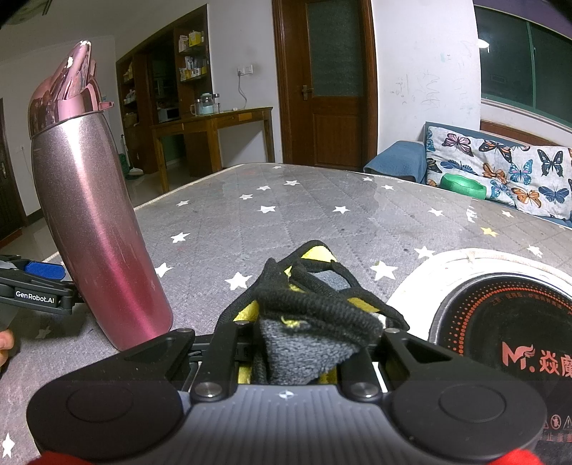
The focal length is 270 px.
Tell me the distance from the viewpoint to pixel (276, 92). Roughly 2019 millimetres.
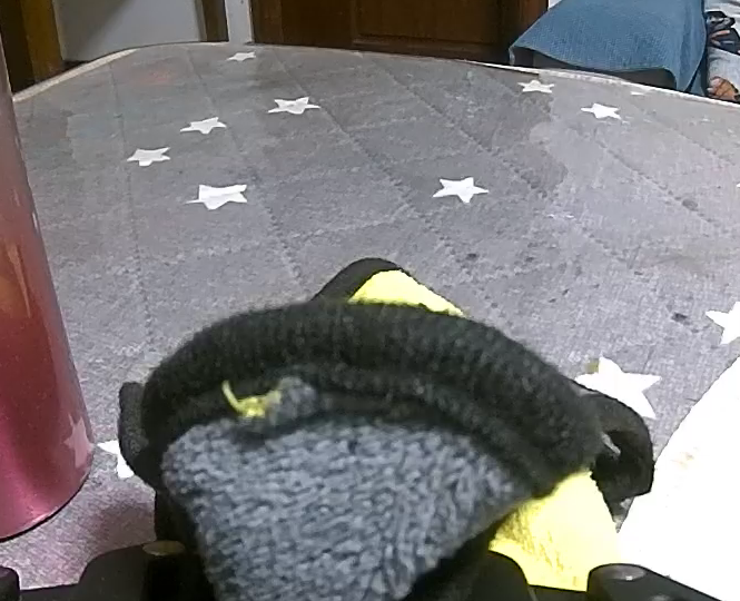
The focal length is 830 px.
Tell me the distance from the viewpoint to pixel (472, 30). Roughly 2308 millimetres.
